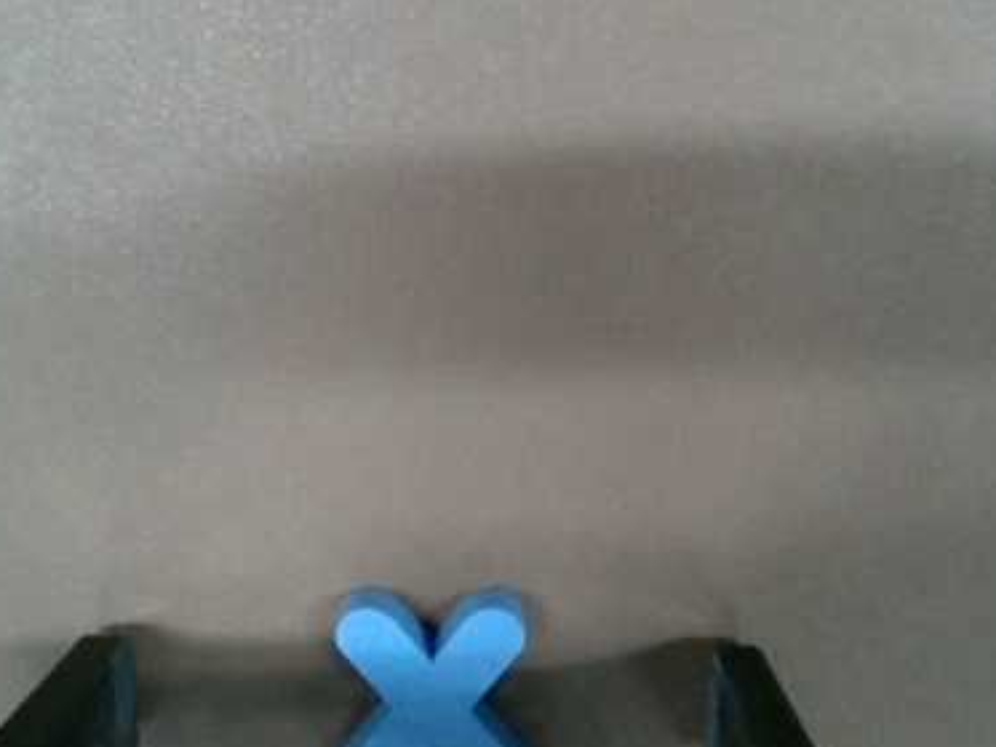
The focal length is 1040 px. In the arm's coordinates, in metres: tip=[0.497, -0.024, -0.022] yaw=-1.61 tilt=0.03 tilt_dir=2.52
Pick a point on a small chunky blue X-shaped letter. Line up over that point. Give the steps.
Small chunky blue X-shaped letter: at (433, 716)
Where the gripper would land: (421, 698)
Offset right in the image ≈ 0.004 m
Offset up in the image ≈ 0.009 m
Image right, in the arm's axes = (cos(yaw), sin(yaw)) = (cos(-1.61), sin(-1.61)) = (-0.039, -0.999)
Image up, in the arm's axes = (-sin(yaw), cos(yaw)) = (0.999, -0.039)
Move = offset right × image right + offset up × image up = 0.004 × (-0.039, -0.999) + 0.009 × (0.999, -0.039) = (0.009, -0.004) m
Target = tip + move = (0.497, -0.024) + (0.009, -0.004) = (0.506, -0.028) m
Length of the move = √(0.009² + (-0.004)²) = 0.010 m
Lined up before moving (within 0.02 m)? 0.010 < 0.02, so yes
